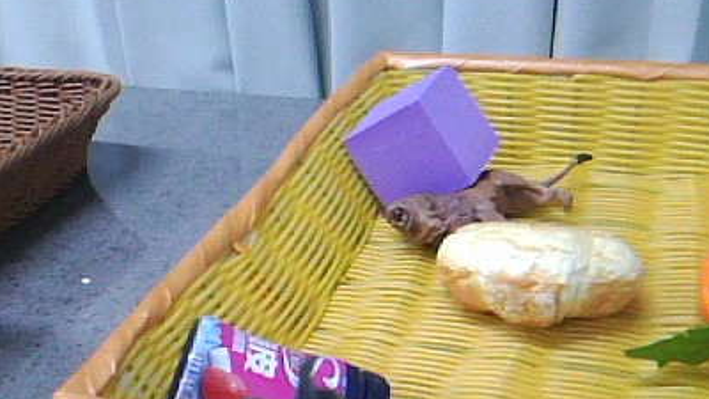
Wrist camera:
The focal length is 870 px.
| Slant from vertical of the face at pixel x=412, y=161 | 0° |
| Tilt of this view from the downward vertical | 64° |
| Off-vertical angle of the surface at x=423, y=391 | 88° |
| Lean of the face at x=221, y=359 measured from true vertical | 50° |
